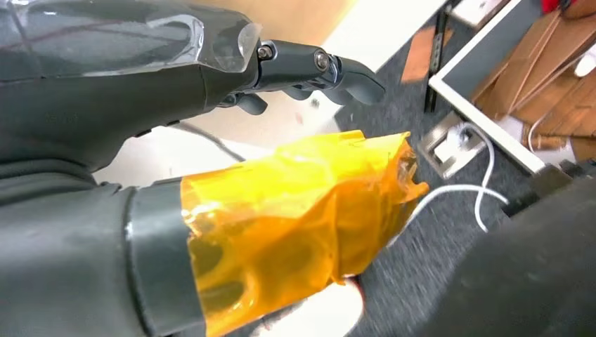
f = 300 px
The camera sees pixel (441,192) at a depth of 52.4 centimeters.
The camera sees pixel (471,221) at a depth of 48.1 centimeters.
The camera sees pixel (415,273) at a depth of 53.3 centimeters.
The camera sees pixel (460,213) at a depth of 49.6 centimeters.
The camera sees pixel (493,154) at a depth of 47.1 centimeters.
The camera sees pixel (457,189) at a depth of 50.5 centimeters.
